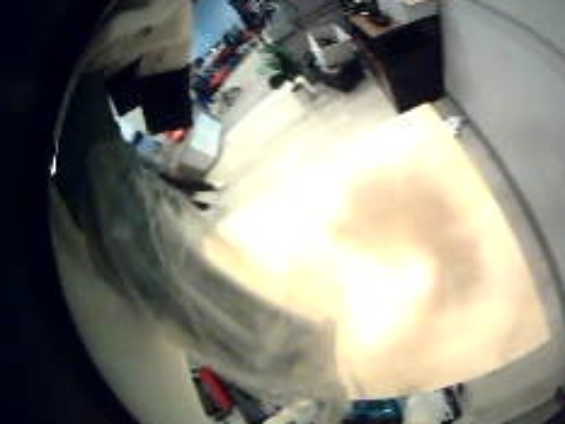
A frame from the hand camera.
Out of pixel x=299, y=54 and pixel x=408, y=37, which is closer in?
Between pixel x=299, y=54 and pixel x=408, y=37, the one that comes first in depth is pixel x=408, y=37.
Please give distance of pixel x=408, y=37 from pixel x=483, y=153.
Straight-line distance, pixel x=408, y=37 to pixel x=483, y=153: 94.7 cm.
Estimate depth: pixel x=377, y=282.
From the look of it, pixel x=377, y=282 is 39.0 cm from the camera.
Can you measure pixel x=377, y=282 to pixel x=529, y=107?
The segment joining pixel x=377, y=282 and pixel x=529, y=107 has a length of 88.8 cm.
How much extra depth does pixel x=483, y=153 have over pixel x=391, y=243?
The distance from the camera to pixel x=483, y=153 exceeds that to pixel x=391, y=243 by 21.7 cm.
